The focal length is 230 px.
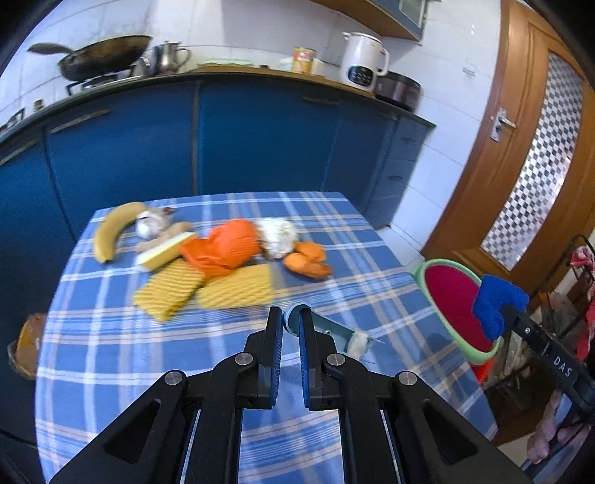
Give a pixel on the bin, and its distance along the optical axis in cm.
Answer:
[447, 290], 45.4 cm

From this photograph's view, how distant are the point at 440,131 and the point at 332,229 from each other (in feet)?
3.842

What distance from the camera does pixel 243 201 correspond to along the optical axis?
419 millimetres

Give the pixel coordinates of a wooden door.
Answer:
(539,148)

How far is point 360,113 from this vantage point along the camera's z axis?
2.296 feet

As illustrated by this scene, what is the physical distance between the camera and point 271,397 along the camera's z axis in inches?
2.49

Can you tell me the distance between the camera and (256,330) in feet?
0.768

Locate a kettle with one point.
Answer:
(363, 60)

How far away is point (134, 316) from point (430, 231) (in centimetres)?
151.5

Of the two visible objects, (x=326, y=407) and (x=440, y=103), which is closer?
(x=326, y=407)

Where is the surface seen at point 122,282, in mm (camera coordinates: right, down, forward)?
(-225, 37, 241)

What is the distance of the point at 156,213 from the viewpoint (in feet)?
0.995

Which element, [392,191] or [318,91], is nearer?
[318,91]

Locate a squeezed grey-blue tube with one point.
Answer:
(328,328)

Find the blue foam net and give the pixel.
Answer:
[497, 301]

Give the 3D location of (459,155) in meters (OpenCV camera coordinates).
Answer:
(0.933, -0.548, 0.940)

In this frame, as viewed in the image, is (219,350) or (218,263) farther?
(218,263)

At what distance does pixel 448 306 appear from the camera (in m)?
0.461

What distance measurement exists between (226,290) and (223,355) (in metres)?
0.066

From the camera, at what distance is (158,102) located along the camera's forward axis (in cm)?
35.5

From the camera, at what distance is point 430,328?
0.874 feet

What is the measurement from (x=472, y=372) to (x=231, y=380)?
332mm

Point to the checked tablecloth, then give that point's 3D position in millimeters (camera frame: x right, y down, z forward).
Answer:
(111, 353), at (-194, 106, 170)
